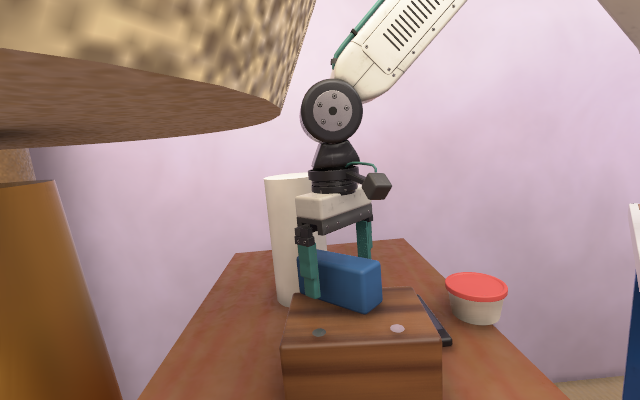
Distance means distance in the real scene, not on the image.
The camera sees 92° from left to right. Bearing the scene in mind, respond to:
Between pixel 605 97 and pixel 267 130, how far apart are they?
1164 millimetres

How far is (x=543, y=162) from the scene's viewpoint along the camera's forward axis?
3.585ft

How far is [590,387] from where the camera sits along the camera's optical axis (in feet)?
3.995

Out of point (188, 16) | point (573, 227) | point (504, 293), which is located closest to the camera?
point (188, 16)

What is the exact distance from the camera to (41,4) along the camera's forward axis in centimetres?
3.7

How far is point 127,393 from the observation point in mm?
1186

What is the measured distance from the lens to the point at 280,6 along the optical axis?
7.7 cm

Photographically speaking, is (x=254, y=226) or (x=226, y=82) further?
(x=254, y=226)

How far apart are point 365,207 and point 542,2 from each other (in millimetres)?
1077

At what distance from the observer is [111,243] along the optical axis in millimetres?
1082

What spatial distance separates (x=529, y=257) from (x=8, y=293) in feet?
4.551

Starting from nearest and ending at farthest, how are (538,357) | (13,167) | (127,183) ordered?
(13,167), (127,183), (538,357)

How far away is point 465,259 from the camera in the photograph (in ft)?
3.757

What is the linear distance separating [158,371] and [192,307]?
738mm

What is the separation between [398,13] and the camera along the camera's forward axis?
1.204 feet

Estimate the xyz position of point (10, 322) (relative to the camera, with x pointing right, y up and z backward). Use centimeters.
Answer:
(-10.5, -4.1, -10.5)

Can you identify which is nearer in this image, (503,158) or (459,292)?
(459,292)

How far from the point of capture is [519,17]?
1.006 m

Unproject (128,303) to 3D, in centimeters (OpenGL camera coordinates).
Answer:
(-69.6, -37.6, -112.3)

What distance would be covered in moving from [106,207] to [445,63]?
4.080 ft

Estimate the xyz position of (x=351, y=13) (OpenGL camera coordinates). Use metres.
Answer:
(0.100, 0.594, -0.983)

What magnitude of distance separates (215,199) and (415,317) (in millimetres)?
855

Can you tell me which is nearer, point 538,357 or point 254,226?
point 254,226
